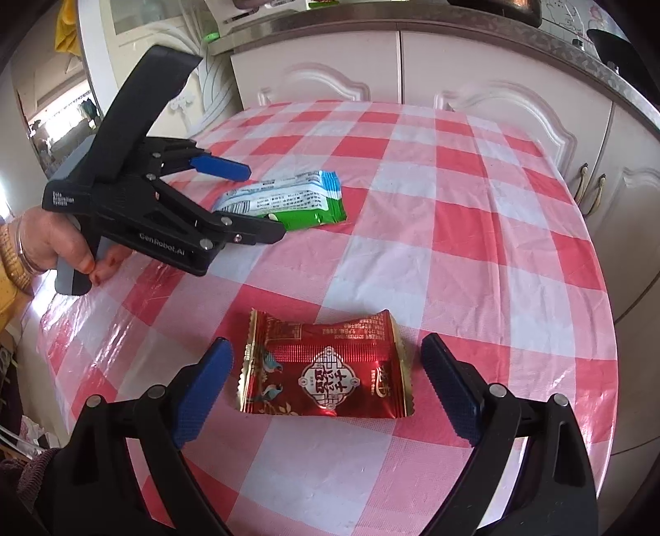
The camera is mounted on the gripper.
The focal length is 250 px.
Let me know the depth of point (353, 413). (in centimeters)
9.8 centimeters

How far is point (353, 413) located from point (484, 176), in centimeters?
23.7 centimeters

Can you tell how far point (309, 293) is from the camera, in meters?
0.148 meters

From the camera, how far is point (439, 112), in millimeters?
327 millimeters

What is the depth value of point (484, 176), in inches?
8.0 inches

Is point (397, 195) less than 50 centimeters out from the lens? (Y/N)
Y

